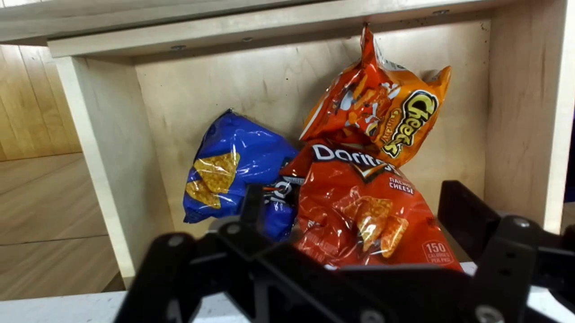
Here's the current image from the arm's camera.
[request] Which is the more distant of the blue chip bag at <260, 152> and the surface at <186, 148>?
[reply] the surface at <186, 148>
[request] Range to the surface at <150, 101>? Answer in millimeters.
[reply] 335 mm
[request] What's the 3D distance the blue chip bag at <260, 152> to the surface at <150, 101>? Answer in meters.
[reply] 0.133 m
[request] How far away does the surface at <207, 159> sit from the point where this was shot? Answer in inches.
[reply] 11.7 in
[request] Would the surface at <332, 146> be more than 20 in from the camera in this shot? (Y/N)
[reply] N
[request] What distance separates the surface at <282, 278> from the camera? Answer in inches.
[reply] 3.3 in
